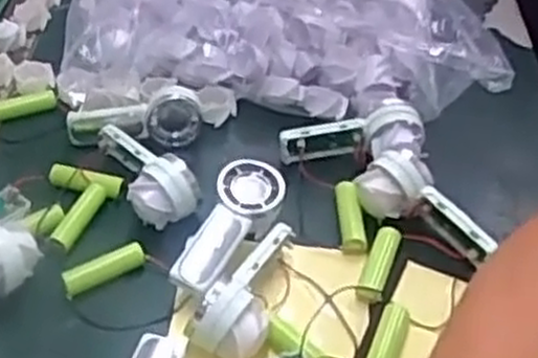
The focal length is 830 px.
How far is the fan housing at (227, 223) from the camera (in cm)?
49.0
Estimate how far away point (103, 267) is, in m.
0.484
